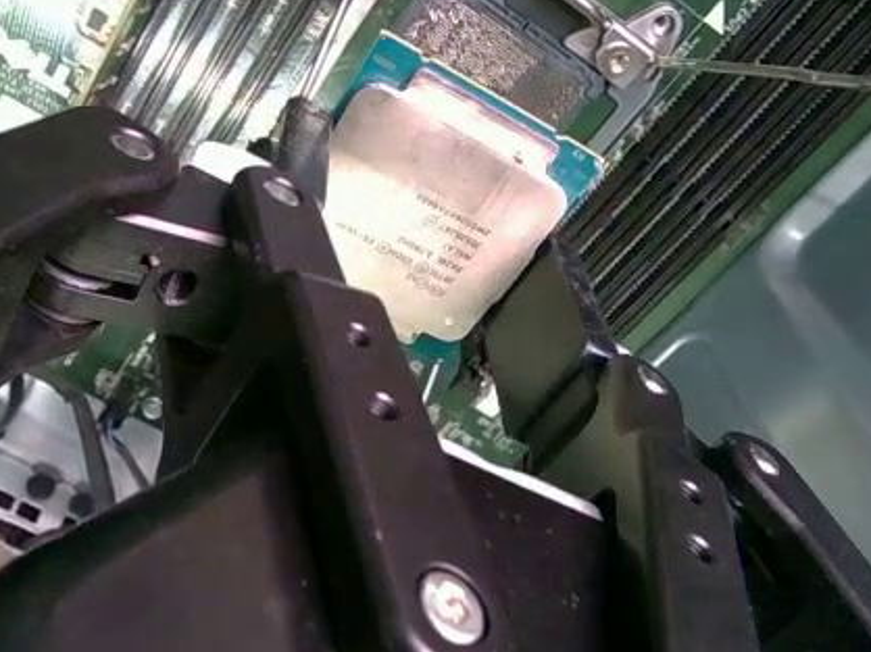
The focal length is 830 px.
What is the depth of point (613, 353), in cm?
13.1
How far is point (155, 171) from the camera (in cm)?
10.7
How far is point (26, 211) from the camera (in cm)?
8.7
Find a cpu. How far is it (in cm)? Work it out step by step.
Position in the image: (451, 215)
Edge pixels: (330, 144), (528, 263)
Span in pixels = sqrt((528 - 330)^2 + (263 - 144)^2) = 231 px
True span ≈ 4.3 cm
Depth = focal length * true span / span in pixels = 830 * 4.3 / 231 = 15.5 cm
